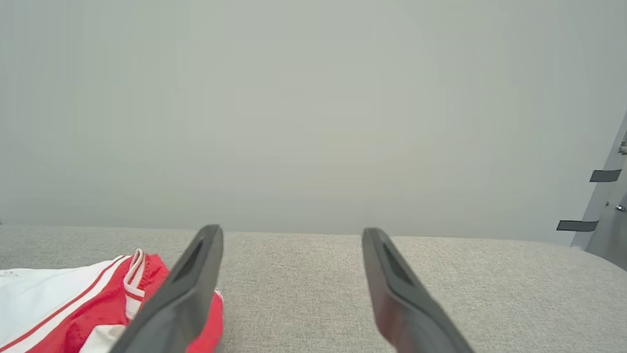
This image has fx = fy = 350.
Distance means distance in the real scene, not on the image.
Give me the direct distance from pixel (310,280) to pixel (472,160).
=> about 38.1 cm
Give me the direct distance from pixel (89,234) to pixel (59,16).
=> about 36.5 cm
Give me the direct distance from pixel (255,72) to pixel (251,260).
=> about 31.1 cm
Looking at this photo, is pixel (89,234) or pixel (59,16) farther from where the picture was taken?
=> pixel (59,16)
